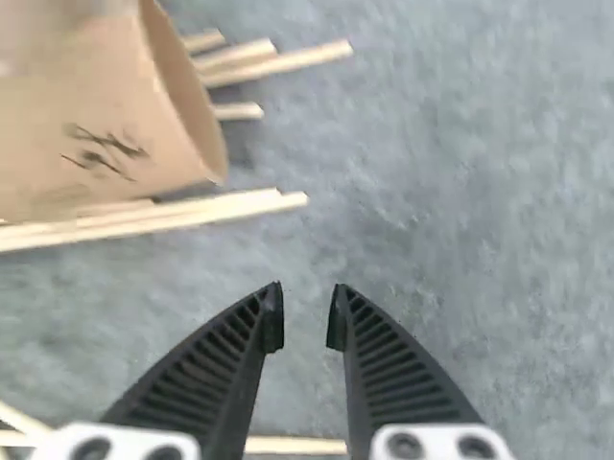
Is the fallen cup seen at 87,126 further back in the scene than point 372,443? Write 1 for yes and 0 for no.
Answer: 1
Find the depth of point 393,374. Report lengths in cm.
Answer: 9.5 cm.
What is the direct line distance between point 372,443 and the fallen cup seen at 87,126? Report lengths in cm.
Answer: 13.2 cm.
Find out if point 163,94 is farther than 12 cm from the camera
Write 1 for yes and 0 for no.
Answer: 1
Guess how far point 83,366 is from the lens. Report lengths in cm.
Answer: 19.4 cm.
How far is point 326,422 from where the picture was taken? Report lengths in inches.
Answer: 7.6 in.
